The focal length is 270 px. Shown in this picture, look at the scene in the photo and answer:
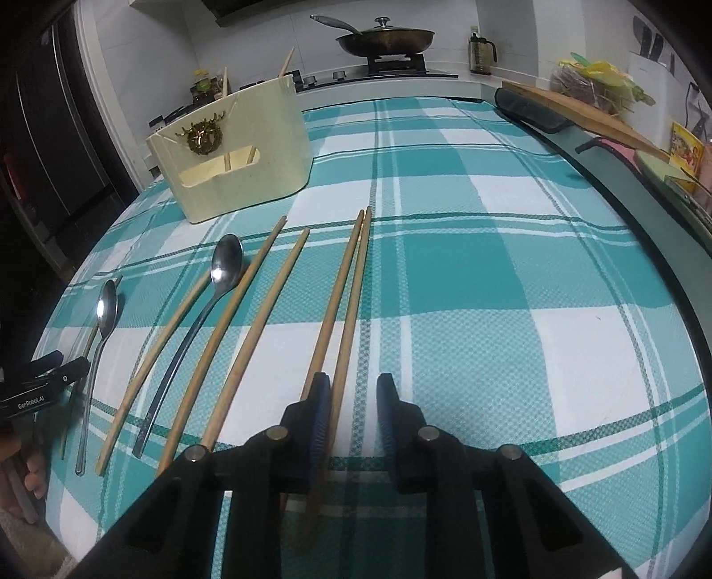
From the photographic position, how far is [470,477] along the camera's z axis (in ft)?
0.191

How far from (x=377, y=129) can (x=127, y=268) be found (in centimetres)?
41.5

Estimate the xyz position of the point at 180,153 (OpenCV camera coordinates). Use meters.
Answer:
(-0.172, -0.156, 0.203)

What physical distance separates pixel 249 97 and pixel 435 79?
54.9 centimetres

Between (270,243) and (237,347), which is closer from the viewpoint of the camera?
(237,347)

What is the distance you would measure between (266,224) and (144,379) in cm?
16.9

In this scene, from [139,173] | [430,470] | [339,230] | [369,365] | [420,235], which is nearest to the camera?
[430,470]

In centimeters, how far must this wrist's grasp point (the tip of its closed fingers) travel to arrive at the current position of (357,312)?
4.4

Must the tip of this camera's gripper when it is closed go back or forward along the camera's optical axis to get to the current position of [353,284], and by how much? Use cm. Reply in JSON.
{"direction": "forward", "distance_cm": 4.1}

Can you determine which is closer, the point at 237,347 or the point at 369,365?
the point at 369,365

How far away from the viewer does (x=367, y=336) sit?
0.146 metres

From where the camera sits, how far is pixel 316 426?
0.273 feet

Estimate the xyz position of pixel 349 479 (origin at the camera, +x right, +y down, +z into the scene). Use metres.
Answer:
(-0.001, 0.074, 0.102)

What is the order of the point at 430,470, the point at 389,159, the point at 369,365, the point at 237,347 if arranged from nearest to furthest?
the point at 430,470 → the point at 369,365 → the point at 237,347 → the point at 389,159

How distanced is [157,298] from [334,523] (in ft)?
0.745

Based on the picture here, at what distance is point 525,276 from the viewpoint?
150 mm

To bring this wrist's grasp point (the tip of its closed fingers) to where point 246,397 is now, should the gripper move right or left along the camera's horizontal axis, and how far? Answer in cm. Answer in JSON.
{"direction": "left", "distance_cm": 5.8}

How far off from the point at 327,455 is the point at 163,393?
0.117m

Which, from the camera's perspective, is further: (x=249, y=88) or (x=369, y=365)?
(x=249, y=88)

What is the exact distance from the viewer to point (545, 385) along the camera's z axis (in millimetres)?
108

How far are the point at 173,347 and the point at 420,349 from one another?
165mm

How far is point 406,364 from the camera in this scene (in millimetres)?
132

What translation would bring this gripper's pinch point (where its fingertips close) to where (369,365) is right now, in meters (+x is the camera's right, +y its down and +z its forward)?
(0.008, -0.008, 0.006)

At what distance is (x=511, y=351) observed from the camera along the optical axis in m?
0.123

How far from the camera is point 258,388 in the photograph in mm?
137

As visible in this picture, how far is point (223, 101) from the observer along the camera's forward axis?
0.560 ft

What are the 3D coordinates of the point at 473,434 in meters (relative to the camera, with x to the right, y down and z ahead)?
(0.054, 0.056, 0.104)
